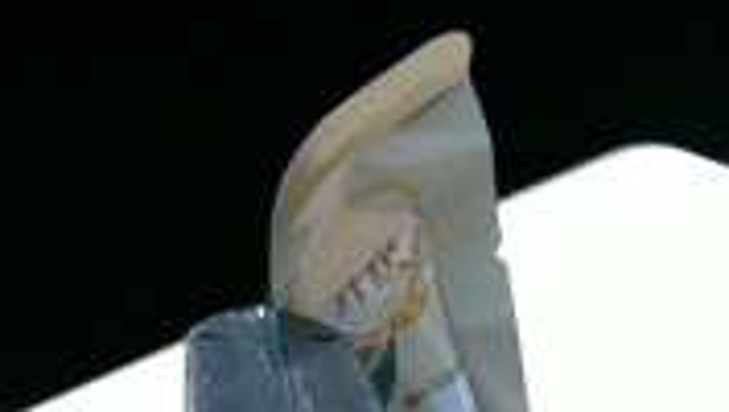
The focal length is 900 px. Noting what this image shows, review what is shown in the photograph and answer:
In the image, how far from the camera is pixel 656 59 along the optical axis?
1271 mm

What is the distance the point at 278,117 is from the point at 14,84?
309mm

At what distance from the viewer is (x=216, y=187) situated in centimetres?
107.2

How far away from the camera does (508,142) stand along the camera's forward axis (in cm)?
121.4

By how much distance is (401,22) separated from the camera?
3.620 ft

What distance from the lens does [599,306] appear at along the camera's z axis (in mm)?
455

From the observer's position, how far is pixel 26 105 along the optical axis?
943 mm

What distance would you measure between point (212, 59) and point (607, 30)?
506mm

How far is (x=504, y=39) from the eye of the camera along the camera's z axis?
1.17m

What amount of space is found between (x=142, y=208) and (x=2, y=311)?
208 millimetres

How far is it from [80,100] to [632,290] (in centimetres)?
68.8

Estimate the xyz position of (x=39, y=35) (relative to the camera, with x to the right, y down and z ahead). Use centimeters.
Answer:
(-34.4, -18.4, 92.8)

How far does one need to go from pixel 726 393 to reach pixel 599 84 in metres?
0.90

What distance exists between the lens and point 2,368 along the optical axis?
1019 mm

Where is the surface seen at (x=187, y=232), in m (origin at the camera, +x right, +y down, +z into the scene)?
(-0.215, 0.031, 1.074)

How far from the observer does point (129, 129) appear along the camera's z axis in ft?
3.29

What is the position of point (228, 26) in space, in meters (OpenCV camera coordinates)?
(-0.154, -0.198, 1.015)

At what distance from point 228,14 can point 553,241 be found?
603 millimetres
